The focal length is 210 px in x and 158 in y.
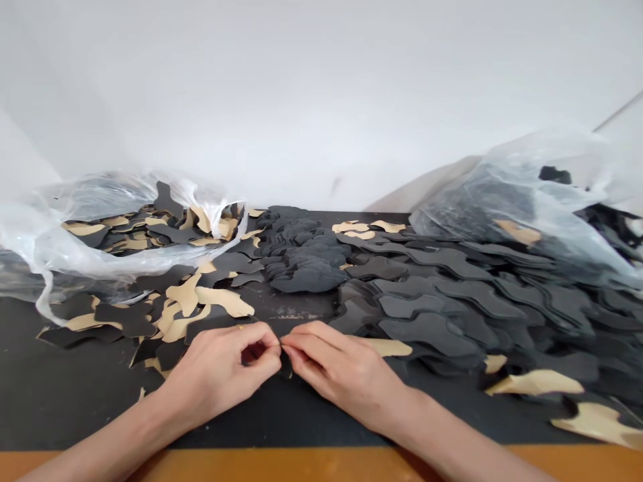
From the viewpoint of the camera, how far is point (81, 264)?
188 mm

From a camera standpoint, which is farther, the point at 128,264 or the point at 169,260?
the point at 169,260

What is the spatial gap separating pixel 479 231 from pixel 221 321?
489 mm

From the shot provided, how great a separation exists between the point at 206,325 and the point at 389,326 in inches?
9.06

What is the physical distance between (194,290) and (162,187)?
0.26 metres

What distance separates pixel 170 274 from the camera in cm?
29.2

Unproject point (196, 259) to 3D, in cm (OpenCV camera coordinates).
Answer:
(-22.0, 4.3, 33.4)

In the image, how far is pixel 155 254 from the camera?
27.2 cm

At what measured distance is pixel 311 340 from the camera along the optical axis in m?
0.20

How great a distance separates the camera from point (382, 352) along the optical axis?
273 mm

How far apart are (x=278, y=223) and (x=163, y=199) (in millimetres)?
229

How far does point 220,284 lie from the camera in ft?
1.06

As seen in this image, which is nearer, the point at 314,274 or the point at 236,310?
the point at 236,310

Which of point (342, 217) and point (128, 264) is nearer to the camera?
point (128, 264)

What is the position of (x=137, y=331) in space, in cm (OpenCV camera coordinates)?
(-22.6, 15.0, 21.3)

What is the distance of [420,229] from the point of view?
571 mm

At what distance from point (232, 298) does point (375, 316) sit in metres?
0.20

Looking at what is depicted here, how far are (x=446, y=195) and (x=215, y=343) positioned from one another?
55.8cm

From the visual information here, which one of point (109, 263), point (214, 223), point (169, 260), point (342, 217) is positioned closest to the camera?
point (109, 263)

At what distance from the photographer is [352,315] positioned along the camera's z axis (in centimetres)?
29.5

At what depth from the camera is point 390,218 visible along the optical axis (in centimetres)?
64.8

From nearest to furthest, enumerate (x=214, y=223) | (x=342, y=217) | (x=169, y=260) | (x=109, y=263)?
(x=109, y=263), (x=169, y=260), (x=214, y=223), (x=342, y=217)

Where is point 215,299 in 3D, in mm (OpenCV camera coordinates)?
(-156, 115, 282)
